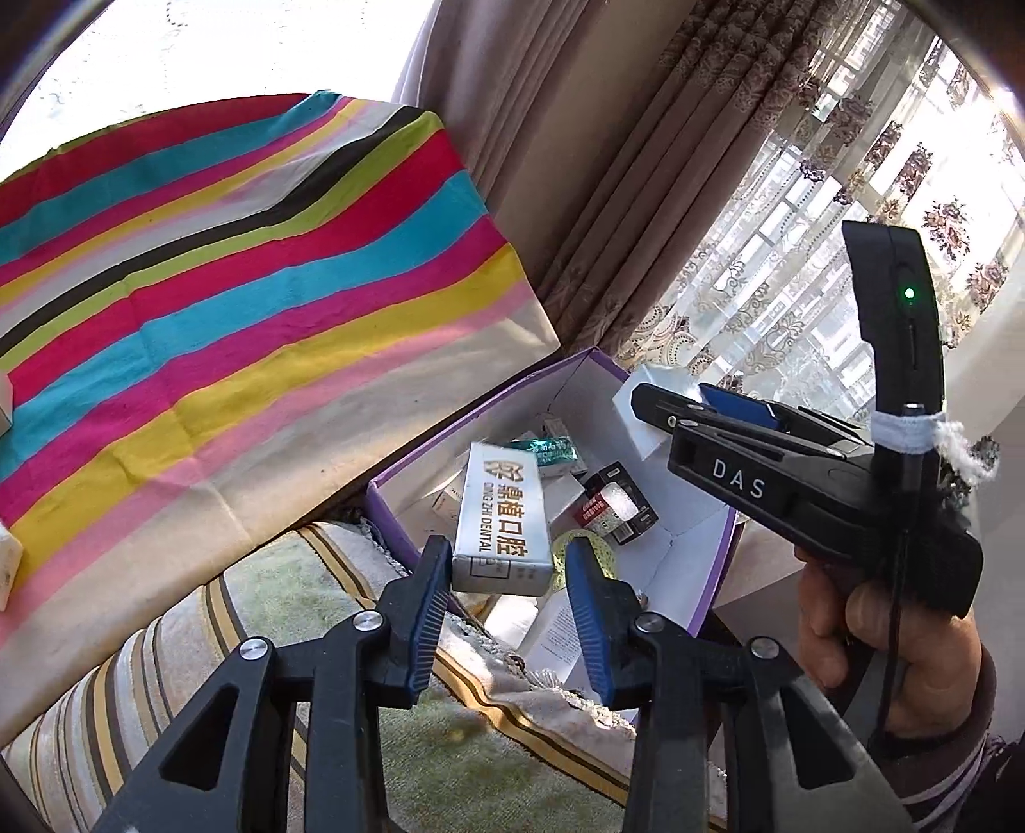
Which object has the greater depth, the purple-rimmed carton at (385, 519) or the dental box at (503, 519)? purple-rimmed carton
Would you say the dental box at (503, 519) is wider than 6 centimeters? Nope.
